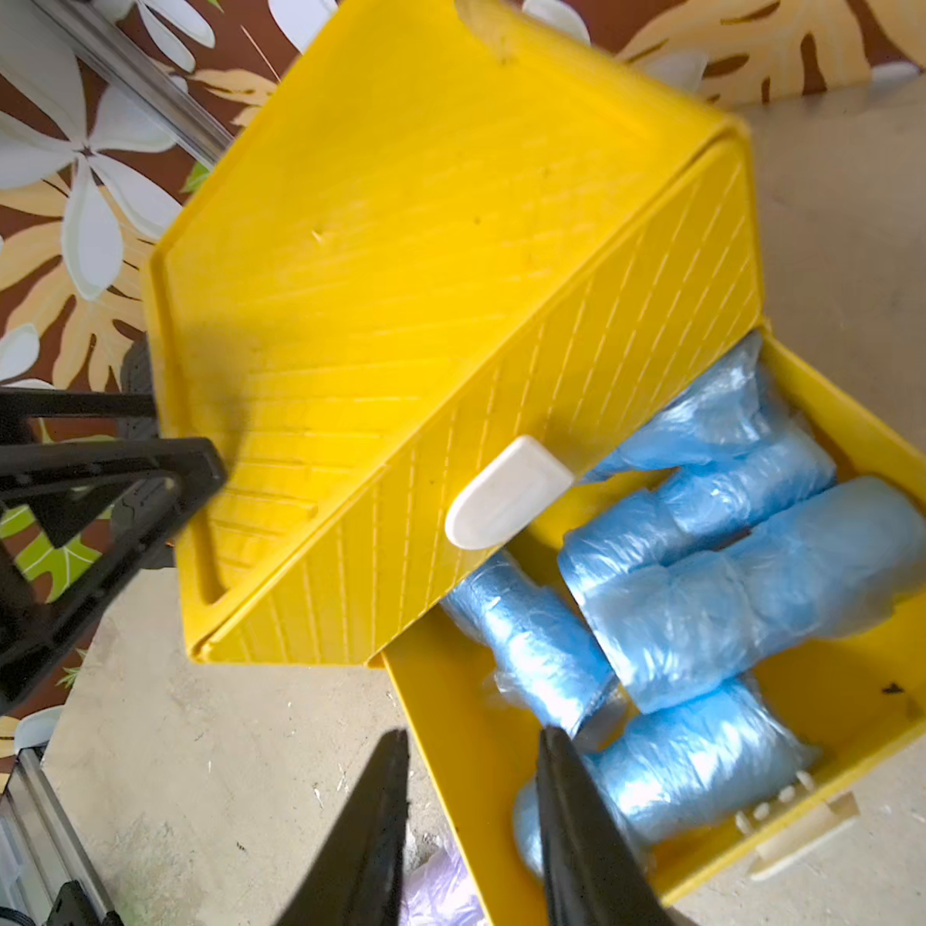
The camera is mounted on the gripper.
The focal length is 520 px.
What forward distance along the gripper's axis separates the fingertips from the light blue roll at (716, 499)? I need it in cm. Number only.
9.8
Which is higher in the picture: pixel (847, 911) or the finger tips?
the finger tips
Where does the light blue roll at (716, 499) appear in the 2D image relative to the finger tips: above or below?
above
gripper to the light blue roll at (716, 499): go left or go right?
right
